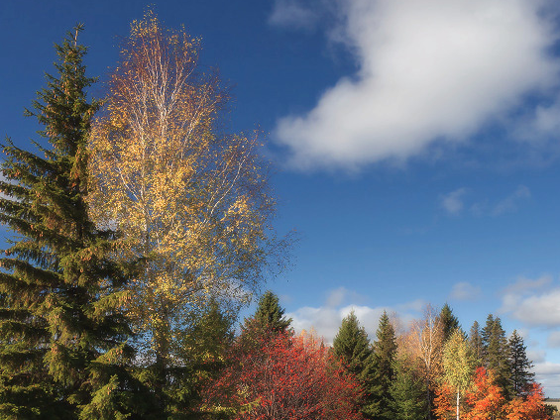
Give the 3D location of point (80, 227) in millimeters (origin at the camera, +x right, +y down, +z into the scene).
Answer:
(-6015, 550, 15844)

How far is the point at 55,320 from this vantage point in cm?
1427

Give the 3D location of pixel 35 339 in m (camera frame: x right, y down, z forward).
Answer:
(-6.81, 3.68, 14.70)

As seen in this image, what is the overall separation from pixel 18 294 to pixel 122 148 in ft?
18.6

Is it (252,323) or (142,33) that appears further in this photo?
(252,323)

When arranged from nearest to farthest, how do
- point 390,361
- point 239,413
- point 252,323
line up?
point 239,413
point 252,323
point 390,361

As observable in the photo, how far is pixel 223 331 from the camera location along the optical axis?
1595cm

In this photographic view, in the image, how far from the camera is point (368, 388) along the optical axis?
4447 cm

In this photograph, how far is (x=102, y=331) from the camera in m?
15.1

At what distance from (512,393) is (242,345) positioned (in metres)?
42.6

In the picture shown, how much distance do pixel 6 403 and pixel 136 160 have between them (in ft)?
26.3

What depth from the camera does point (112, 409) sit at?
1355cm

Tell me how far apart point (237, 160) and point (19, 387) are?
952 centimetres

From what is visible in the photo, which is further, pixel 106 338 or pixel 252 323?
pixel 252 323

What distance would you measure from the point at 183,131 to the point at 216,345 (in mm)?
7833

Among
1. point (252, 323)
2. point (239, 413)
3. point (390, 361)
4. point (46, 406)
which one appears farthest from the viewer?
point (390, 361)

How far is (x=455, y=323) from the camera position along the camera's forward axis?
6090 centimetres

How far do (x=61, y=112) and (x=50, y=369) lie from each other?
7956mm

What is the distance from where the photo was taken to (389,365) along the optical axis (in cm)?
5041

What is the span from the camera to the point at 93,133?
58.7 feet

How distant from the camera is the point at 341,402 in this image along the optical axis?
2867 centimetres

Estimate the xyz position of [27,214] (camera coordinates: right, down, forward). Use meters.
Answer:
(-7.49, 0.15, 15.71)
